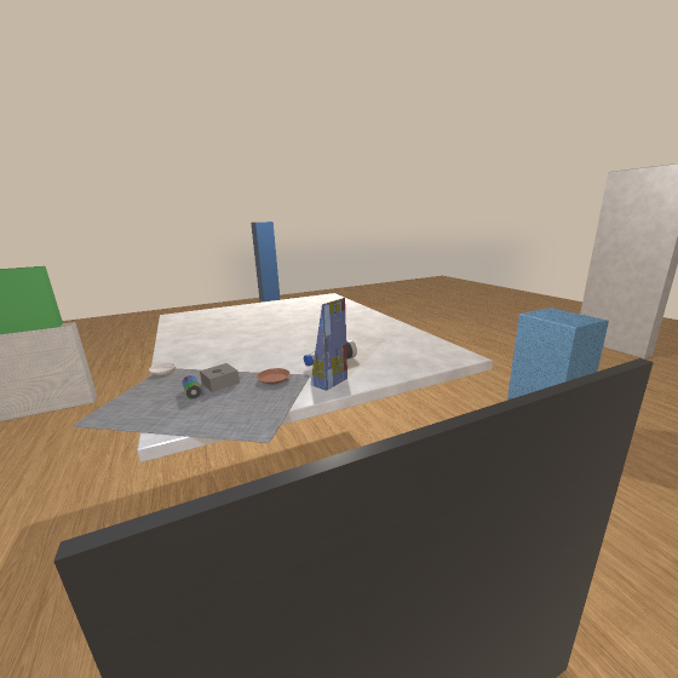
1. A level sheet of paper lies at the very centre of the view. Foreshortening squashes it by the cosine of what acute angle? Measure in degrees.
71
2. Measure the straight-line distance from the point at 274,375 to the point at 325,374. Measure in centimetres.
15.7
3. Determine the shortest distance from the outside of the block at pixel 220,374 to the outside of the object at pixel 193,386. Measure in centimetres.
1.2
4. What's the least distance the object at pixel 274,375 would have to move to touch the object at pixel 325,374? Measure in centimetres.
5.9
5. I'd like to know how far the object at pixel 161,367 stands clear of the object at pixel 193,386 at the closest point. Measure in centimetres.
11.9
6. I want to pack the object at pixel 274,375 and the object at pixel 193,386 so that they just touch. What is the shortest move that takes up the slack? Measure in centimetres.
12.6
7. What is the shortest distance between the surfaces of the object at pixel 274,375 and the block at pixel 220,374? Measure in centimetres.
4.2
